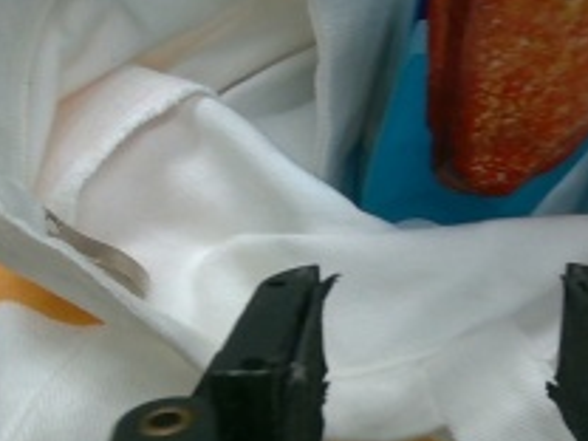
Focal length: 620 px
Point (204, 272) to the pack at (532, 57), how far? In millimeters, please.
102
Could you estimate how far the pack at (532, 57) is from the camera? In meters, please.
0.144
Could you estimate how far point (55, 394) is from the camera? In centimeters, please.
12.6
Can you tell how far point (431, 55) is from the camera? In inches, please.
5.8
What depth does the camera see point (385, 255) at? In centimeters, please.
15.4
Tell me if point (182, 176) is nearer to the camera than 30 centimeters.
Yes
